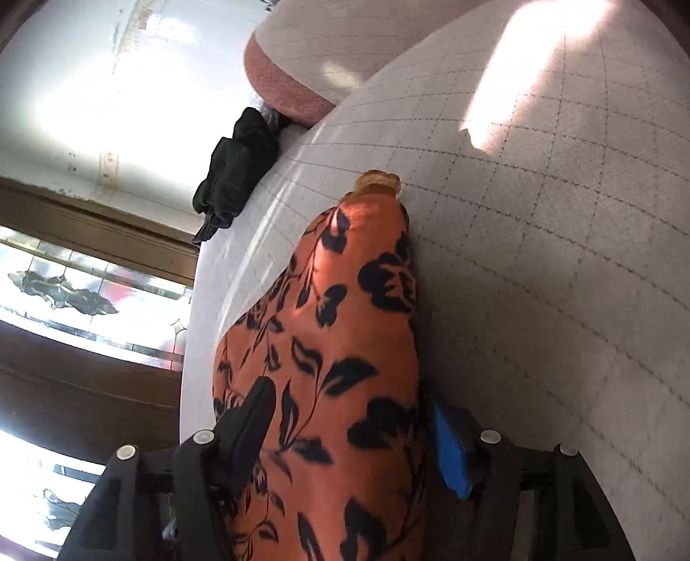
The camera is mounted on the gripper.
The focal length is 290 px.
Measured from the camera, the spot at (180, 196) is 1026 mm away.
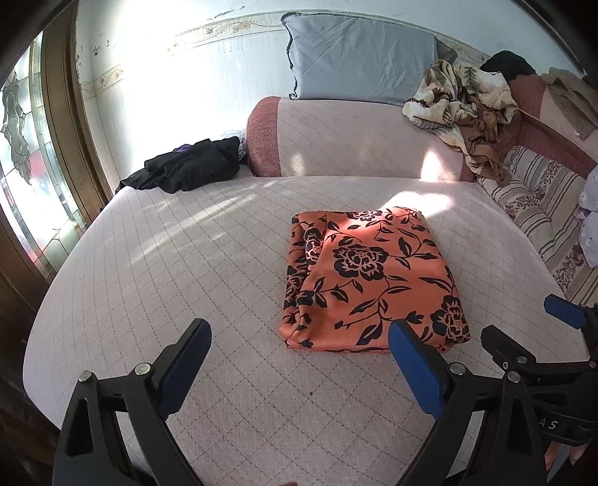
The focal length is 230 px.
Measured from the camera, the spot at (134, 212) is 506 mm away.
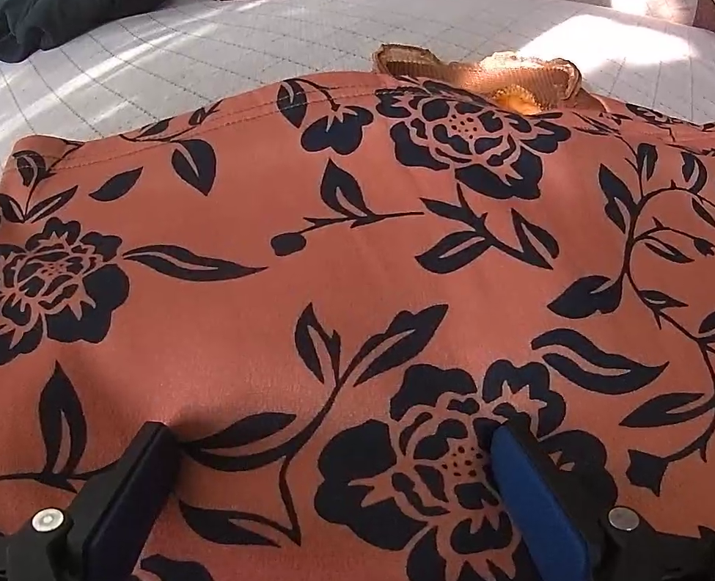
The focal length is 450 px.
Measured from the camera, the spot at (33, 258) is 141 mm away.
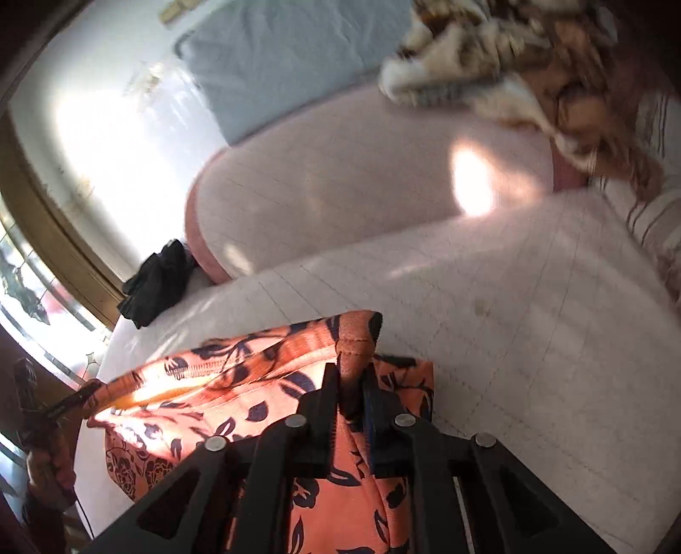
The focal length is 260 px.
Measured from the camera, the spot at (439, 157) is 303 mm away.
